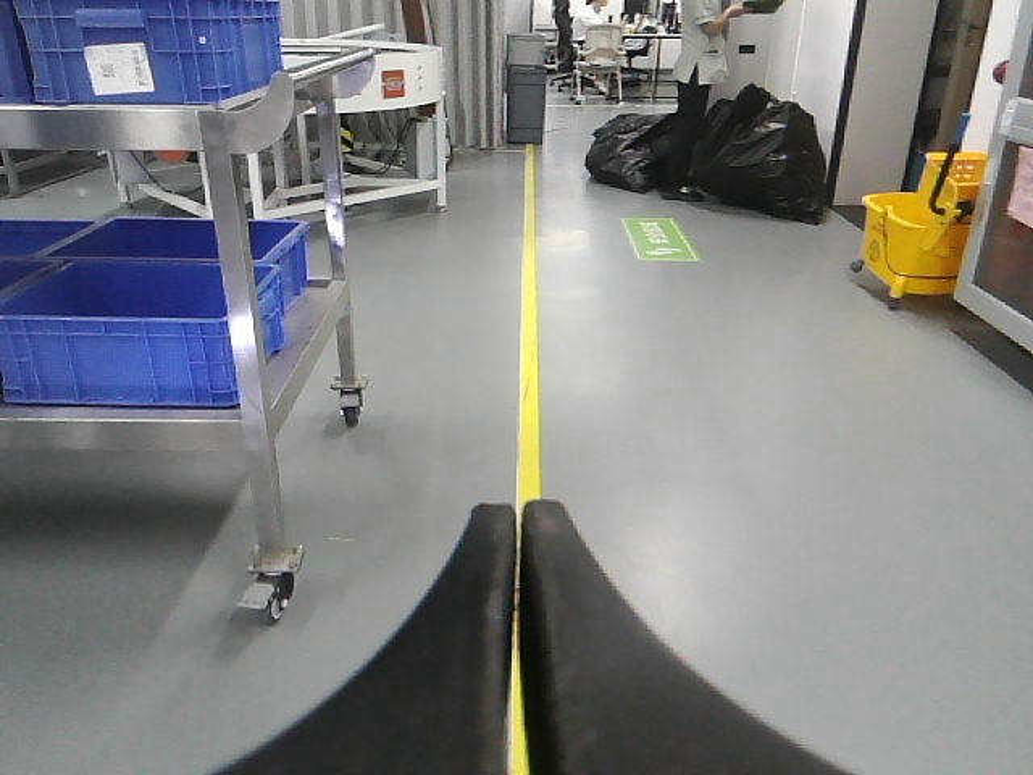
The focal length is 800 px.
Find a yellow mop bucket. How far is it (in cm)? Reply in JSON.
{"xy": [915, 233], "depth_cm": 283.9}
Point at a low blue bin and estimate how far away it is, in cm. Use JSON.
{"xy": [178, 238], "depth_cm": 187.4}
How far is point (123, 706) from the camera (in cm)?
128.0
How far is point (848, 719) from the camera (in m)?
1.275
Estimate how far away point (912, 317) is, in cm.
293.8
